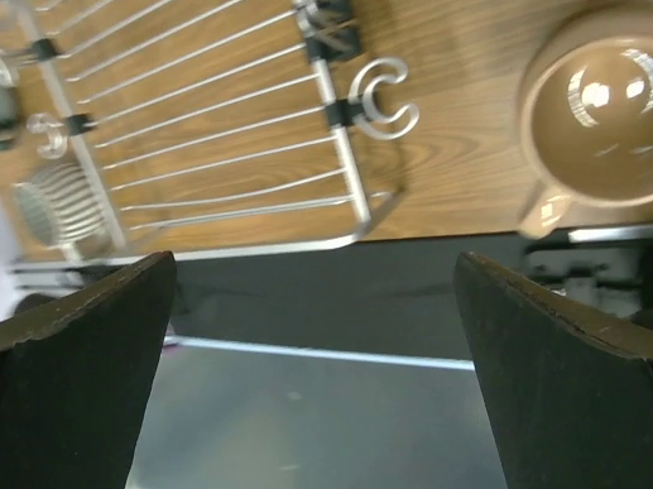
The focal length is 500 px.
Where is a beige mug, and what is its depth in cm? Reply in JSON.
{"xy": [615, 118], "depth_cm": 30.9}
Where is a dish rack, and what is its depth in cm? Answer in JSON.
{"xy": [124, 118], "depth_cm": 54.9}
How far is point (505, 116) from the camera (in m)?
0.350
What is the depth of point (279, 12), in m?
0.402
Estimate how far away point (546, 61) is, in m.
0.254
